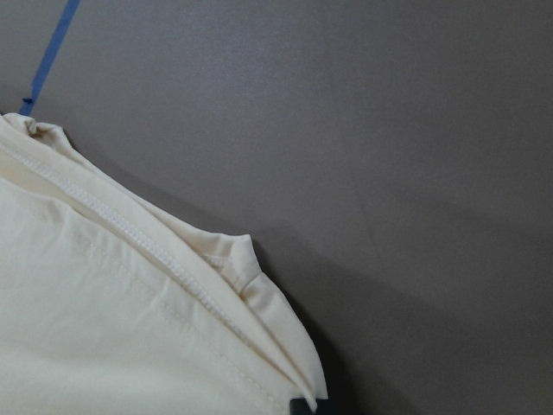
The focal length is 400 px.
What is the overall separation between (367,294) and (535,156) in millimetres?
88

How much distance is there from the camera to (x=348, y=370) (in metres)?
0.177

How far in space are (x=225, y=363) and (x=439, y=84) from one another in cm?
15.5

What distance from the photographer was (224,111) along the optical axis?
0.694 ft

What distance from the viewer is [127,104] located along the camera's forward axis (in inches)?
9.27

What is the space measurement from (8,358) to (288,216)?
0.591 feet

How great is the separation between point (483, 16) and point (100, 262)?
217 millimetres

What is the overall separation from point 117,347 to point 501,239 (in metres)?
0.186

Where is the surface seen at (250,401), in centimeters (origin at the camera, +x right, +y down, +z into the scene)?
(-1.2, 8.3, 17.0)

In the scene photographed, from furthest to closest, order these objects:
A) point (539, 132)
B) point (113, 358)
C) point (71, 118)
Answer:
point (71, 118)
point (113, 358)
point (539, 132)

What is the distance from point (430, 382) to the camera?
0.165 m

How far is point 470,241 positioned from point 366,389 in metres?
0.077

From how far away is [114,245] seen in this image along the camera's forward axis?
0.210 meters

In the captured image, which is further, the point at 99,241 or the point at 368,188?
the point at 99,241

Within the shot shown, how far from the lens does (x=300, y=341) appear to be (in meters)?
0.168

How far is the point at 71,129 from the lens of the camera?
249 mm

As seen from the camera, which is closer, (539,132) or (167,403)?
(539,132)

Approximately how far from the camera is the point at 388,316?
0.173 meters

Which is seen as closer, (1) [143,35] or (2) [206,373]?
(2) [206,373]

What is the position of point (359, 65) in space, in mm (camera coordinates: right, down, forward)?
(38, -66, 188)

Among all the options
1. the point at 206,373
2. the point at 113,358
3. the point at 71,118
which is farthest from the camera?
the point at 71,118

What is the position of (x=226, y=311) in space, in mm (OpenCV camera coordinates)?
(-23, 48, 181)

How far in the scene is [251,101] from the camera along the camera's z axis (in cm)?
20.6
